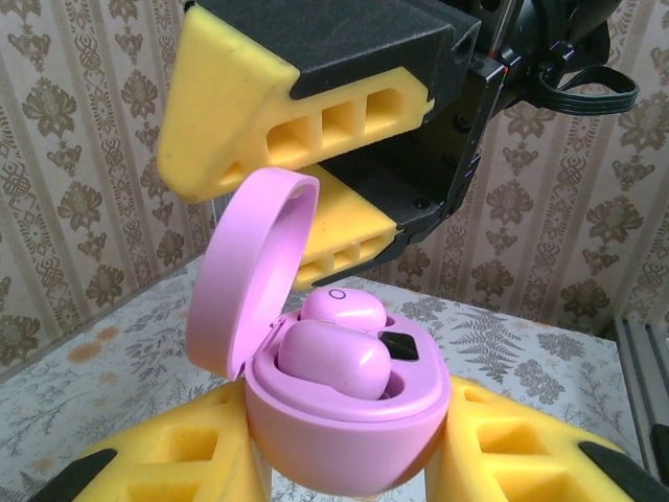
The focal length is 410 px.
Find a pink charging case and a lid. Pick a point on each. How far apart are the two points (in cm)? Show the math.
Pink charging case: at (342, 445), depth ~ 6.1 cm
Lid: at (254, 253), depth ~ 6.0 cm
Difference across the image ~ 3.1 cm
Depth difference = 6.1 - 6.0 = 0.1 cm
Total distance = sqrt(difference across the image**2 + depth difference**2) = sqrt(3.1**2 + 0.1**2) = 3.1 cm
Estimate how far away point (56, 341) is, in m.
0.585
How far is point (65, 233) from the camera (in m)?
0.572
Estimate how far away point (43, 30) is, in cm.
49.4
